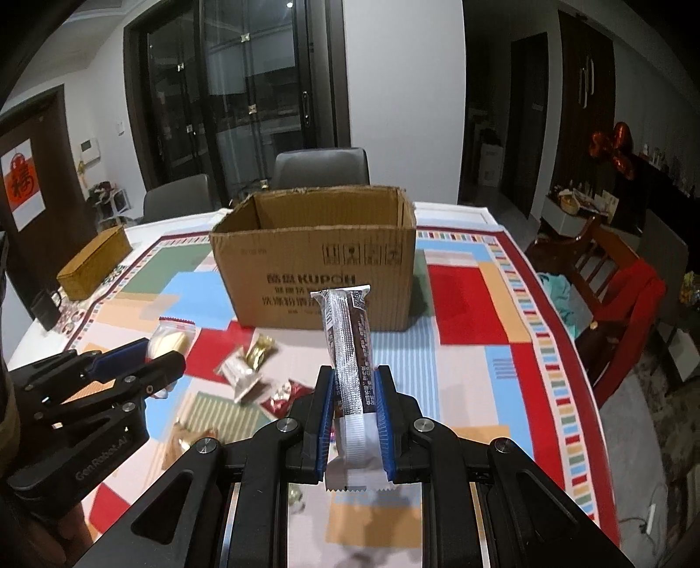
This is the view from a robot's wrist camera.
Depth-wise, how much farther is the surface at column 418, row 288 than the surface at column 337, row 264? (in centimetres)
Something like 13.7 centimeters.
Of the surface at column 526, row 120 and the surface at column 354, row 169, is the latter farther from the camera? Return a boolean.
false
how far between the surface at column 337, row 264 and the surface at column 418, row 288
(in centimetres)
18.3 centimeters
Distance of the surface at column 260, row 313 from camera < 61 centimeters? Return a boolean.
true
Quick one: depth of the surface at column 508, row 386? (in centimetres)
27.8 centimeters.
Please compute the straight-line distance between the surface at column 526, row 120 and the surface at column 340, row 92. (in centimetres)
237.6 centimeters
